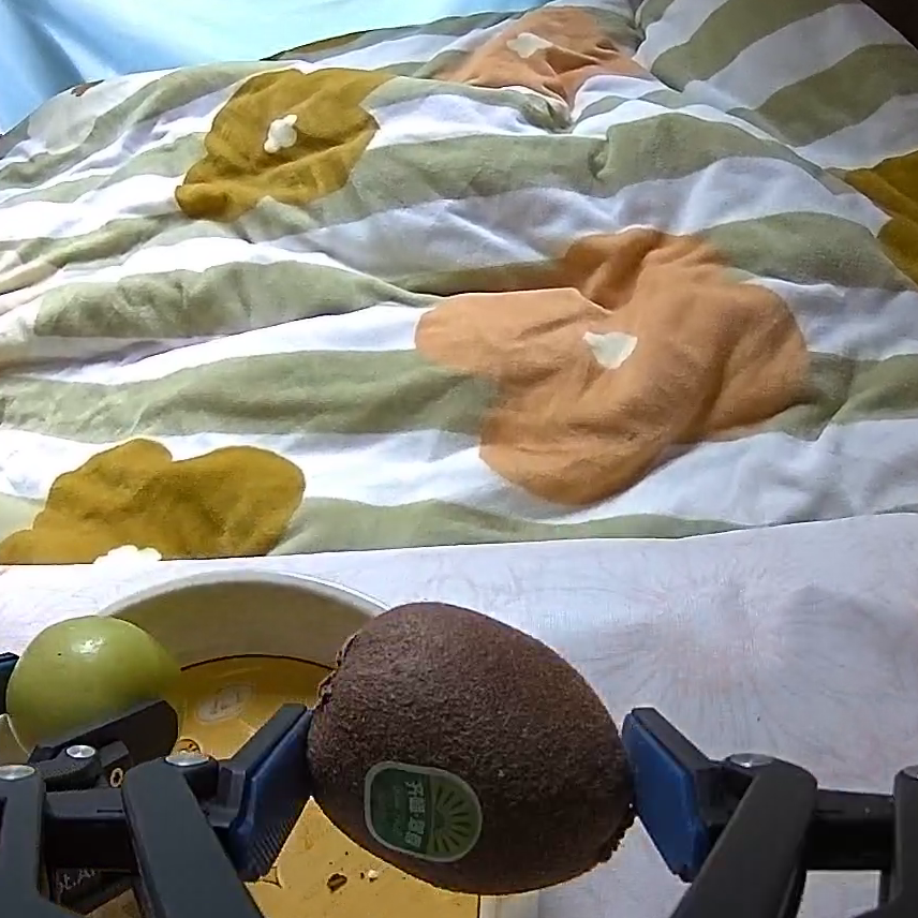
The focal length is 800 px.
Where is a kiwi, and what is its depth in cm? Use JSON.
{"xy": [465, 756], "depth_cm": 11.5}
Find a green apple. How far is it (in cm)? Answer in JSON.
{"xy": [90, 669], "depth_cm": 21.7}
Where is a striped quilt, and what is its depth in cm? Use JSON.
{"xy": [686, 257], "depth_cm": 58.3}
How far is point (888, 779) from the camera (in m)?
0.21
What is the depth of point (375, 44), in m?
0.96
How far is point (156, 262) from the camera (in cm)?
73.3
